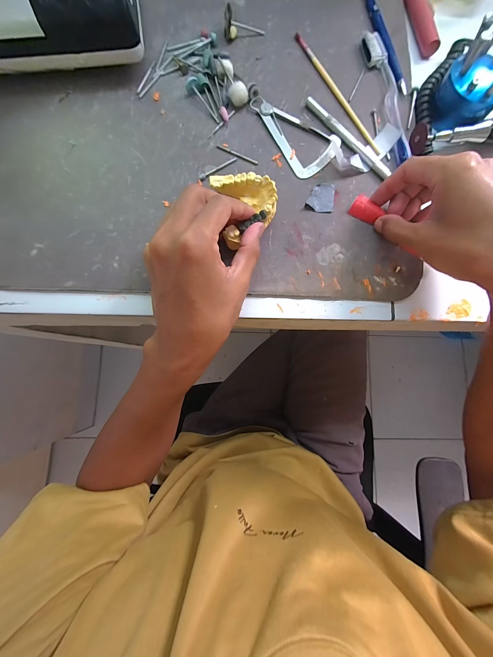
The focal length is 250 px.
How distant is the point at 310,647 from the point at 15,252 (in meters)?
0.358

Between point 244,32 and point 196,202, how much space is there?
0.243 metres

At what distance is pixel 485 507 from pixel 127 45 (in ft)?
1.783

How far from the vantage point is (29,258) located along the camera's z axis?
235 mm

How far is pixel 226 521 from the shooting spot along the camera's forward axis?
228mm

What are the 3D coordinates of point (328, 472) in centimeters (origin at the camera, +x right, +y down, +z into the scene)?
(13.2, 22.4, 39.5)

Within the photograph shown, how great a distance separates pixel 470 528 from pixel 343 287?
0.256 meters

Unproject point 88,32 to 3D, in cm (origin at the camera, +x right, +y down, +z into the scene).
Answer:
(-13.4, -25.5, 22.0)

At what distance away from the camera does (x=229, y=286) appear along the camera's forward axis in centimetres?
19.7

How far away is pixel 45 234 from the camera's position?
24.0 centimetres

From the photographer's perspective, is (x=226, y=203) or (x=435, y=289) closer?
(x=226, y=203)

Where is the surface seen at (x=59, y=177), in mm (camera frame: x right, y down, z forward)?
(-174, -143, 247)

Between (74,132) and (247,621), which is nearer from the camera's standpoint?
(247,621)

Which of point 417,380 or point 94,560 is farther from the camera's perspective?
point 417,380

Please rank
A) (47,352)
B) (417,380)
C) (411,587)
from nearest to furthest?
(411,587), (47,352), (417,380)

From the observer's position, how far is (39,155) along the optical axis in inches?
9.76

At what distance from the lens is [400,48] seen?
26.4 centimetres

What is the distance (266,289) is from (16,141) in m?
0.277

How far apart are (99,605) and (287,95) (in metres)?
0.450

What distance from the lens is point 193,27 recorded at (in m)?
0.268

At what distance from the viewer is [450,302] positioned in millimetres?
233

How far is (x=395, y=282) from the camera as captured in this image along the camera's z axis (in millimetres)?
233

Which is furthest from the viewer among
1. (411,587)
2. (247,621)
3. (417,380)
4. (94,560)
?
(417,380)
